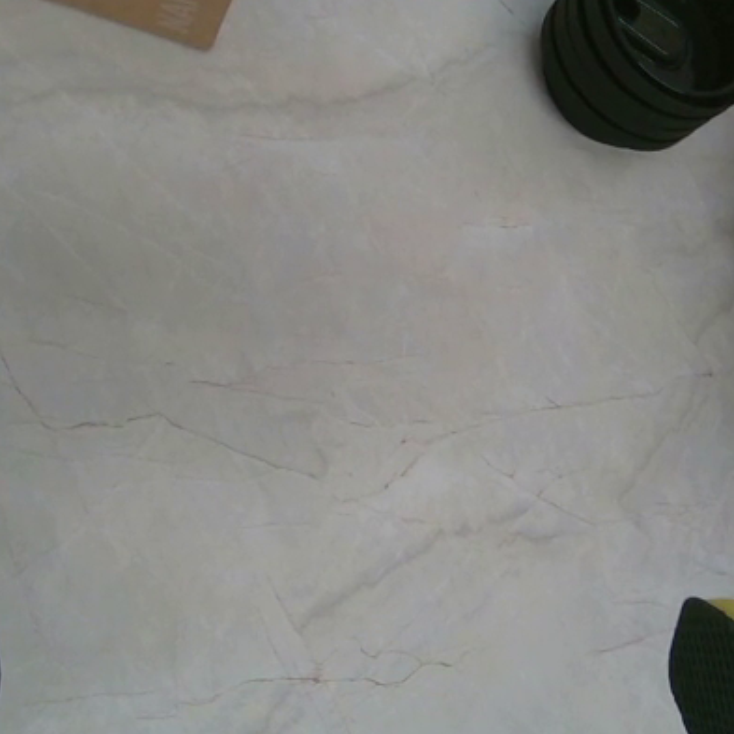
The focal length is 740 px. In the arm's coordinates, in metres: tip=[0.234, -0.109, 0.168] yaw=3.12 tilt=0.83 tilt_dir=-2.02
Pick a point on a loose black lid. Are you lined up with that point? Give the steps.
Loose black lid: pixel (656, 30)
Where the gripper would land if it went straight down: (126, 602)
Gap right in the picture ≈ 0.205 m
Gap up in the picture ≈ 0.239 m
Picture right, in the arm's axes = (cos(yaw), sin(yaw)) = (cos(3.12), sin(3.12)) = (-1.000, 0.022)
Picture up, in the arm's axes = (-sin(yaw), cos(yaw)) = (-0.022, -1.000)
Move = gap right · picture right + gap up · picture up = 0.205 · (-1.000, 0.022) + 0.239 · (-0.022, -1.000) = (-0.210, -0.234) m
New position = tip + move = (0.234, -0.109) + (-0.210, -0.234) = (0.024, -0.343) m
Length of the move = √((-0.210)² + (-0.234)²) = 0.314 m
Lined up (within 0.02 m)? 0.314 ≥ 0.02, so no
